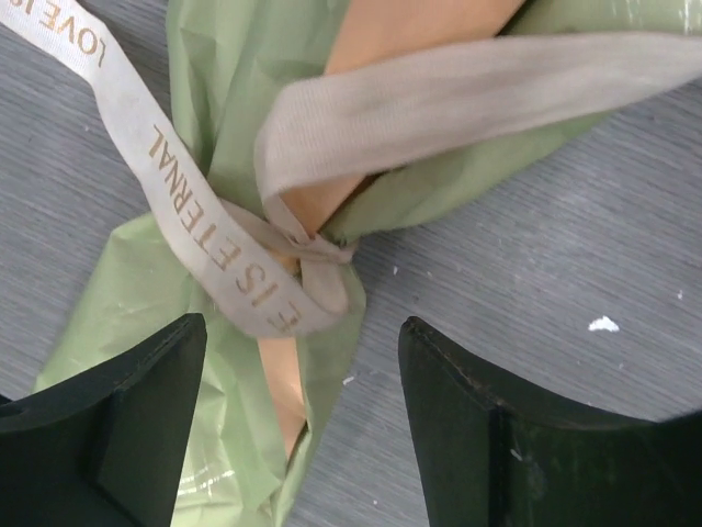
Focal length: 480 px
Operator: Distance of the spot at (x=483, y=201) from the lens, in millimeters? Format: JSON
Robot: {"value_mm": 182}
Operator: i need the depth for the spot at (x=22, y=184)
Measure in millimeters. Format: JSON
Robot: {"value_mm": 203}
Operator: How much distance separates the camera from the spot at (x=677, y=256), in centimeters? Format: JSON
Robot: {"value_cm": 18}
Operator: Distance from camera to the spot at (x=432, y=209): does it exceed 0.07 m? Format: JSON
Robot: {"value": true}
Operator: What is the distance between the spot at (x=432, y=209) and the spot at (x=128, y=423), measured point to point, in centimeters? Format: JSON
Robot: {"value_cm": 11}
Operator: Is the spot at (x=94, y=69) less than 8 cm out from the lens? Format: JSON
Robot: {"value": false}
